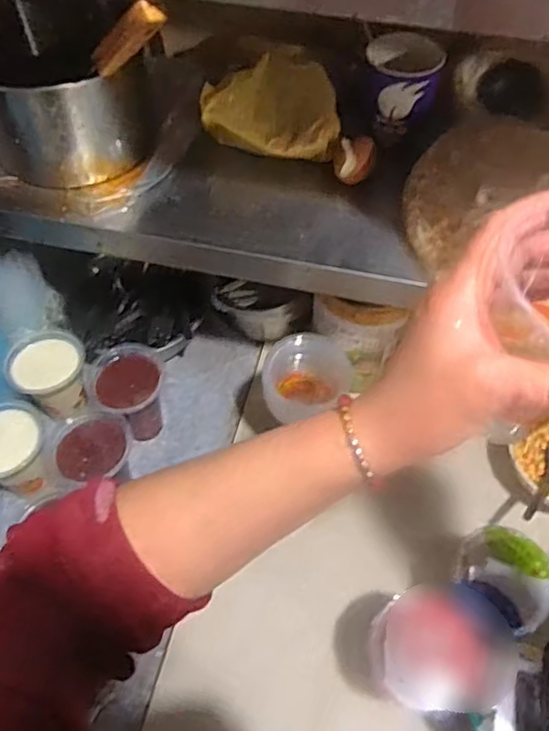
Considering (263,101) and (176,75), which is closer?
(263,101)

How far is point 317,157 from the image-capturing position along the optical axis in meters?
0.633

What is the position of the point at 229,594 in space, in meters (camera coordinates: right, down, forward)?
(-0.050, 0.252, 0.681)

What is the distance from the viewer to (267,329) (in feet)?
2.783

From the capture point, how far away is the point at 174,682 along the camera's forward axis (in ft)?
2.088

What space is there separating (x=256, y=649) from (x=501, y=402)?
0.511 meters

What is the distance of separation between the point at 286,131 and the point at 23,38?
28.9 cm

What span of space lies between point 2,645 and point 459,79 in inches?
25.43

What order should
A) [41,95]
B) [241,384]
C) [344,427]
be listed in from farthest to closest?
[241,384], [41,95], [344,427]

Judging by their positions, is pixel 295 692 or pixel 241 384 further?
pixel 241 384

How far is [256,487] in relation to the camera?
12.13 inches

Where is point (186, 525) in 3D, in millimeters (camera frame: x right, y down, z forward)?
(-45, 82, 317)

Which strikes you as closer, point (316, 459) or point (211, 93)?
point (316, 459)

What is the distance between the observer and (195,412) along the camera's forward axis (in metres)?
0.819

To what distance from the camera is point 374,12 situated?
0.379m

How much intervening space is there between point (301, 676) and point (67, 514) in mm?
426

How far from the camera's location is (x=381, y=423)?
0.287 meters

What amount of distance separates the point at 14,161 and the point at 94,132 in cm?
9.3

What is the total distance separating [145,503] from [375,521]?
445 millimetres

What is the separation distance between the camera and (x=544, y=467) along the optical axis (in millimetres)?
725

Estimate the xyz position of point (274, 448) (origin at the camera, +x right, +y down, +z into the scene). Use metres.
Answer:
(0.000, 0.042, 0.310)

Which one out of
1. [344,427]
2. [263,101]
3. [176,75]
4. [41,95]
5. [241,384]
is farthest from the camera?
[241,384]

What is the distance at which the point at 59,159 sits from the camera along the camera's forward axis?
0.618 m
